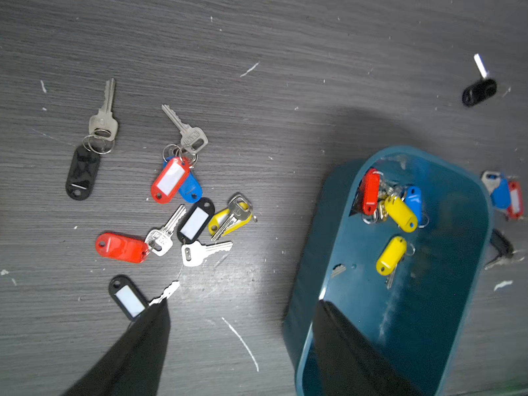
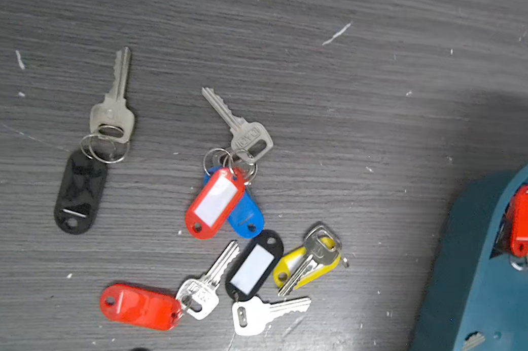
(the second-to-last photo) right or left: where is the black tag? left
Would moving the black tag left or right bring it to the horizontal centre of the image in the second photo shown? right
